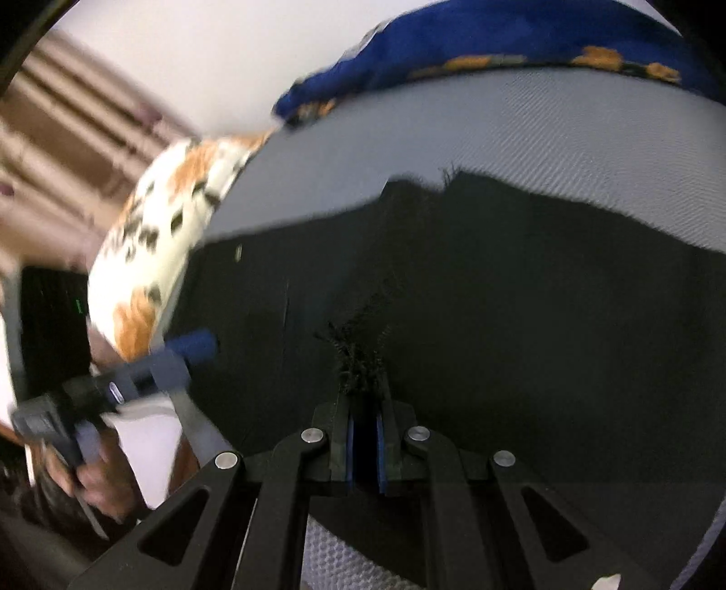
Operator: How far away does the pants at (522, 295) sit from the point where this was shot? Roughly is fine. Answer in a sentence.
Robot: The pants at (522, 295) appears at a camera distance of 12 cm.
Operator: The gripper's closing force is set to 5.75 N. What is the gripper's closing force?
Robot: The gripper's closing force is 5.75 N.
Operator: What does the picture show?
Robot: A black gripper is holding a frayed part of a dark cloth lying on a grey textured surface, with floral fabric behind it and a hand holding another device at the left.
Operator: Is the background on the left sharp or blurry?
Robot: The background on the left is blurry.
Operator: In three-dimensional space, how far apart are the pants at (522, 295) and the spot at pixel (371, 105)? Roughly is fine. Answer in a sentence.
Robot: In the real scene, the pants at (522, 295) and the spot at pixel (371, 105) are separated by 38 cm, point to point.
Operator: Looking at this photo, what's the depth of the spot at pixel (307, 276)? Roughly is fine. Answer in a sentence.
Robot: Seen from the camera, the spot at pixel (307, 276) lies at a depth of 22 cm.
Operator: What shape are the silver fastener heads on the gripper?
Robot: The silver fastener heads are round.
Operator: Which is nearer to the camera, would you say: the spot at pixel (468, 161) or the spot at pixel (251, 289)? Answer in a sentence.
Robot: Out of the spot at pixel (468, 161) and the spot at pixel (251, 289), closest to the camera is the spot at pixel (468, 161).
